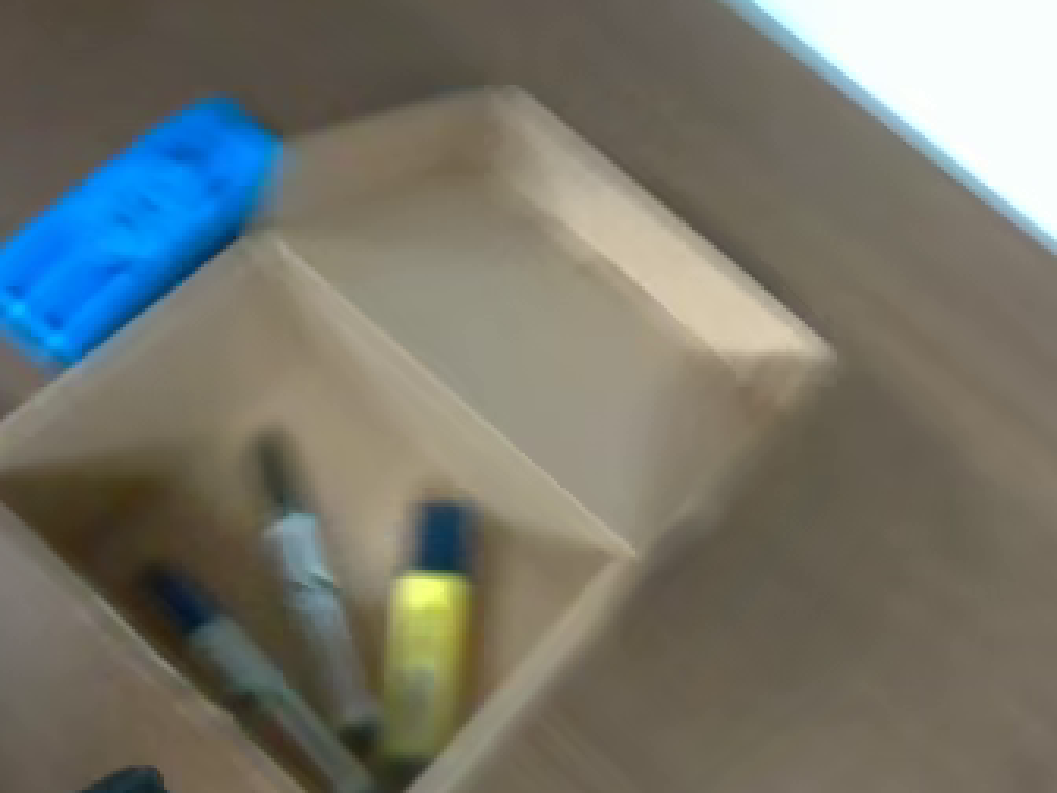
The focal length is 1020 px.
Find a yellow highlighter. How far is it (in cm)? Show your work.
Location: (429, 590)
Edges: (389, 635), (470, 639)
Apparent span = sqrt((470 - 389)^2 + (639 - 635)^2) = 81 px
Real span: about 3.4 cm
Depth = focal length * real span / apparent span = 1020 * 3.4 / 81 = 42.8 cm
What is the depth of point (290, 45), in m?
0.546
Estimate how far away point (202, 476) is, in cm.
44.9
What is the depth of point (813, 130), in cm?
58.9
